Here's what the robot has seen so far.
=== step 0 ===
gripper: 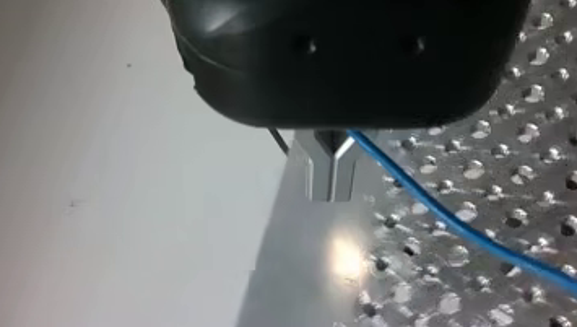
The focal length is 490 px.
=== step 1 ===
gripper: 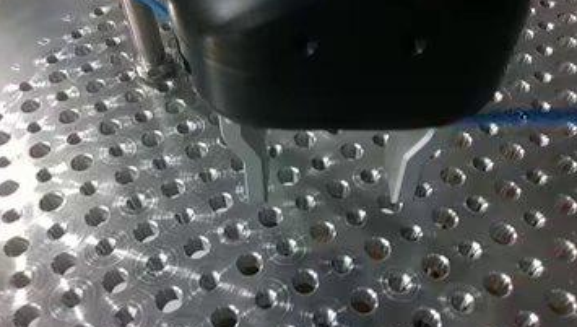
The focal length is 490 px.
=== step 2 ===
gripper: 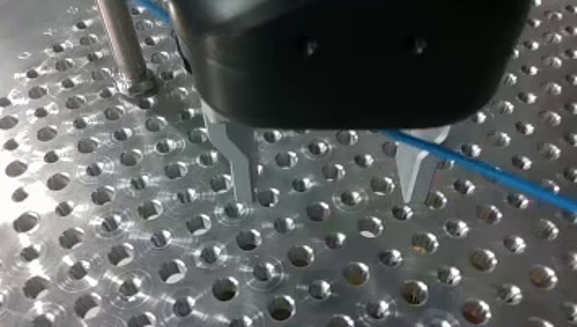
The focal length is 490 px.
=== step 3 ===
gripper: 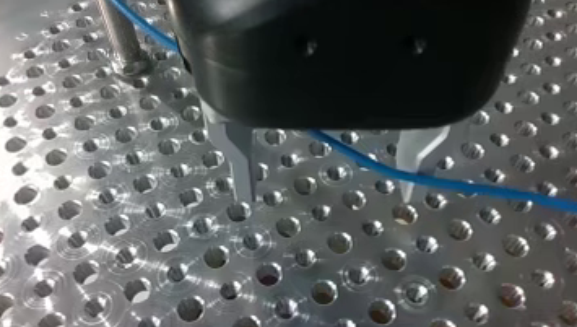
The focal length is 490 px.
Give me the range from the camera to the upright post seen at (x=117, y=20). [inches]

8.4 in

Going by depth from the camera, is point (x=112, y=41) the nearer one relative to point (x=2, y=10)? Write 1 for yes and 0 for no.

1

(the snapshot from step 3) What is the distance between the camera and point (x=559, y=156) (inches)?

8.1 in

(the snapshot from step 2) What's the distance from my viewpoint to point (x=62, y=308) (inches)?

6.5 in

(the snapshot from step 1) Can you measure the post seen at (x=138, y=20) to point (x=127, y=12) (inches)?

0.2 in

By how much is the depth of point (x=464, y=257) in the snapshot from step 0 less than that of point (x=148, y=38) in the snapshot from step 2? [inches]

1.7 in

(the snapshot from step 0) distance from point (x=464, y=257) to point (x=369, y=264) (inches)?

1.6 in

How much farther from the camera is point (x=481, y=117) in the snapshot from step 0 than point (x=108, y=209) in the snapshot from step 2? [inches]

1.7 in

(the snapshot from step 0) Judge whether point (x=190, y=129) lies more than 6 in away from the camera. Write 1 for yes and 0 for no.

1

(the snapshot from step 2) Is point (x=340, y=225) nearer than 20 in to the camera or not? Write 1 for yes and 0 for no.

1

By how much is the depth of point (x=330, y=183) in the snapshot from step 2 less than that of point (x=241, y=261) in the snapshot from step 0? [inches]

2.5 in

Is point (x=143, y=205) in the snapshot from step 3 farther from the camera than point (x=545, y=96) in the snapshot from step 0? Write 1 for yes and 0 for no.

0

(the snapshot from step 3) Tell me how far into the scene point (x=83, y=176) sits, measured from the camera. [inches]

7.9 in

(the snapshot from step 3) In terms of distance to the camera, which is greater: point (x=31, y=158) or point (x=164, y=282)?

point (x=31, y=158)

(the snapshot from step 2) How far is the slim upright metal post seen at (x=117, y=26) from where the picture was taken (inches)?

8.0 in

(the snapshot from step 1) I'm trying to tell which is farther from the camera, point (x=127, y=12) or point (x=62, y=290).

point (x=127, y=12)

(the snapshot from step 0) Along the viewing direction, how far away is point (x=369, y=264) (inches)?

8.8 in

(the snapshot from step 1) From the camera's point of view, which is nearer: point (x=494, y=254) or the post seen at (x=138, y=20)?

point (x=494, y=254)

